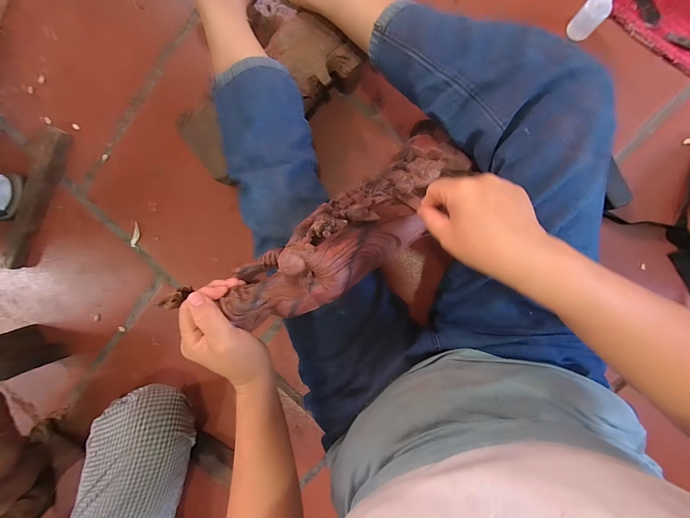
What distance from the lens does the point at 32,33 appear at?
0.602 meters

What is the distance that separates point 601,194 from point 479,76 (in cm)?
18.0

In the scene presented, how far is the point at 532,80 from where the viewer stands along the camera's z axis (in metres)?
0.292

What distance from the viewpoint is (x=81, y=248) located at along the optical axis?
64.0 centimetres

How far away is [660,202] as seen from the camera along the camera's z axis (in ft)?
1.579

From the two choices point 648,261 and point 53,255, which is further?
point 53,255

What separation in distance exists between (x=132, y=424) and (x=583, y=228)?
2.315 ft

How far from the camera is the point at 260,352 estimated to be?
0.304 metres

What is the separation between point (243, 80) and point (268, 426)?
435mm

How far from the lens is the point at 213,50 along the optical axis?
0.448 m

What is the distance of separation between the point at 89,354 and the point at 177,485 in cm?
37.6

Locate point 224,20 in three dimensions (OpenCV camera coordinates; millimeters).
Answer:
(-179, -356, 446)

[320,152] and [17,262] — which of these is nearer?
[320,152]

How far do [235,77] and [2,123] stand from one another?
0.642 m

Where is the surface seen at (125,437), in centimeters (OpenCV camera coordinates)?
(-36.3, 29.6, 49.5)

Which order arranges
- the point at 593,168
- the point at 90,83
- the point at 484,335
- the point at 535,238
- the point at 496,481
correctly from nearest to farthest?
the point at 496,481 < the point at 535,238 < the point at 593,168 < the point at 484,335 < the point at 90,83

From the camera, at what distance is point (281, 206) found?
0.370m

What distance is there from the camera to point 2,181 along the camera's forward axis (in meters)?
0.618

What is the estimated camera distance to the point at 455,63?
335mm

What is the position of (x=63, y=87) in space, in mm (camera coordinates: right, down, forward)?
(-585, -356, 622)

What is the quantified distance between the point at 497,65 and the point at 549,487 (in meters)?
0.366

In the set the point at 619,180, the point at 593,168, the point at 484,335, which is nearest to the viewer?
the point at 593,168

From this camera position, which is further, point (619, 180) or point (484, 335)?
point (619, 180)
